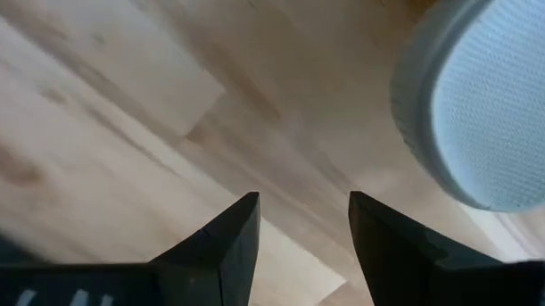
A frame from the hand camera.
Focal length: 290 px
- How long would a straight line from pixel (476, 186) to pixel (6, 153) be (cm)? Round it.
- 21 cm.
- From this vantage point, how far off is pixel (376, 95) (cm)? Round it.
- 14 cm.
- distance from camera to pixel (6, 153) (cm)? Round it.
- 15 cm.
- Any idea how far pixel (218, 144) is from pixel (129, 261) (cm)? Round it.
- 10 cm.
- Is pixel (339, 166) nearer than 7 cm to the camera or not?
- No.
- I'd like to know which is nearer the camera: pixel (218, 144) or pixel (476, 186).
- Pixel (476, 186).
- What's the depth of pixel (348, 190) in this frame (cm)? Round it.
- 16 cm.
